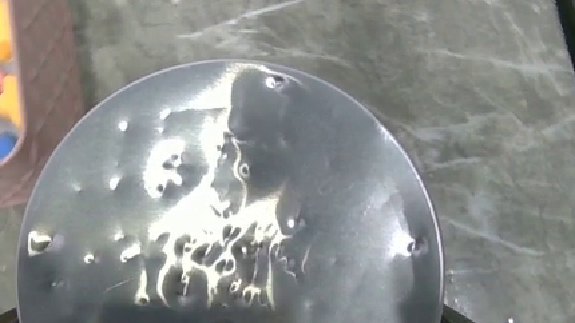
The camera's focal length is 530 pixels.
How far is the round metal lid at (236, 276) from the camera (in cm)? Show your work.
True size ~ 8.0 cm
Edges: (19, 276), (441, 276)
Apparent size = 441 - 19 = 422 px
Distance = focal length * true size / apparent size = 530 * 8.0 / 422 = 10.0 cm
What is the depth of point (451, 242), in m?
0.200
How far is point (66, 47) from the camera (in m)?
0.203
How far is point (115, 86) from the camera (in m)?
0.211
